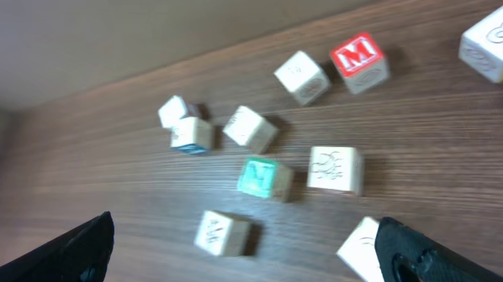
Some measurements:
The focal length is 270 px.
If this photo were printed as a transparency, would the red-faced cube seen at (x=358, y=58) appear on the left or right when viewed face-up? right
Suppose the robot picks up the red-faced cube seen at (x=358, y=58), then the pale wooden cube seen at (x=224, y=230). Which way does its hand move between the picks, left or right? left
